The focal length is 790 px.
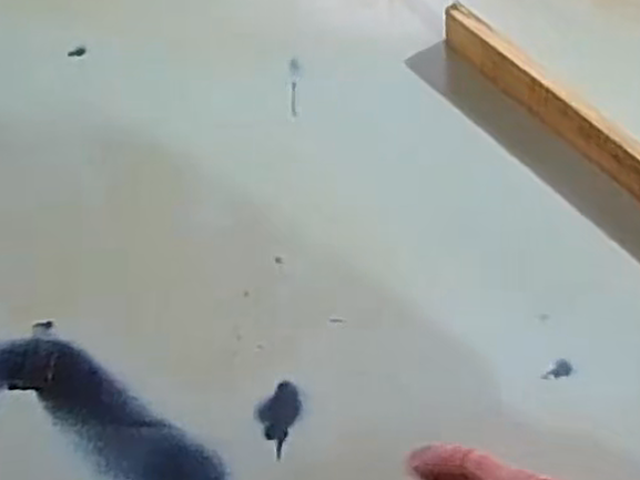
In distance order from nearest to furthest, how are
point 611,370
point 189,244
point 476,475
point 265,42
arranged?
point 476,475, point 611,370, point 189,244, point 265,42

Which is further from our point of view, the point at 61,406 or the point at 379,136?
the point at 379,136

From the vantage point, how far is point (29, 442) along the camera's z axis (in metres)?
0.60

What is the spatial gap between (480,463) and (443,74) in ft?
1.21

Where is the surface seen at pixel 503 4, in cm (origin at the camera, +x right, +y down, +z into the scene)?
(17.5, -22.4, 73.0)

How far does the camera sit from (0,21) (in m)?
0.77

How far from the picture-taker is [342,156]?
2.213ft

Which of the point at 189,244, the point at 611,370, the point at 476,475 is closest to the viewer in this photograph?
the point at 476,475

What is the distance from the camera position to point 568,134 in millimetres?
655

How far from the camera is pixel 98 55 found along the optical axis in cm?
73.1

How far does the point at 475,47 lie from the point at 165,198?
0.977 ft

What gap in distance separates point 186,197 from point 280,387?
0.18 meters

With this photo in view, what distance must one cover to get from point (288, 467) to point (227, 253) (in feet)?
0.57

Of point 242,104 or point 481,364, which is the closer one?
point 481,364

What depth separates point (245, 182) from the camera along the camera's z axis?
66.5 cm

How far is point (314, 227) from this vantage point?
64.7 cm

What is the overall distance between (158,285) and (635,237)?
392 mm

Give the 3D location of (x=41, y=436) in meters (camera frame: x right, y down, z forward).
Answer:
(-0.203, 0.143, 0.601)

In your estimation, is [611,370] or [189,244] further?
[189,244]

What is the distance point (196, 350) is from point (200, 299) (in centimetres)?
4.0

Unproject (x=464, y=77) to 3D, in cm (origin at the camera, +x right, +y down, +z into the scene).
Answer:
(13.1, -14.9, 70.3)

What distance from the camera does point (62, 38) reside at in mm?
756

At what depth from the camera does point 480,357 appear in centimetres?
60.5
